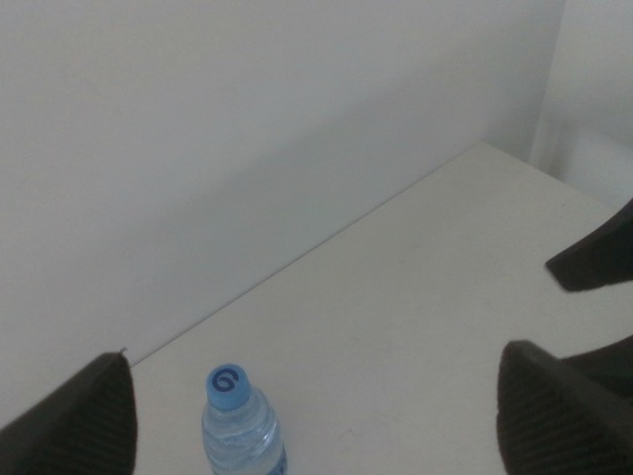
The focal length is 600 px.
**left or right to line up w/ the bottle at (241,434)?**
left

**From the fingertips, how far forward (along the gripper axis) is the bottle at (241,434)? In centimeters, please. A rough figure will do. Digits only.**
27

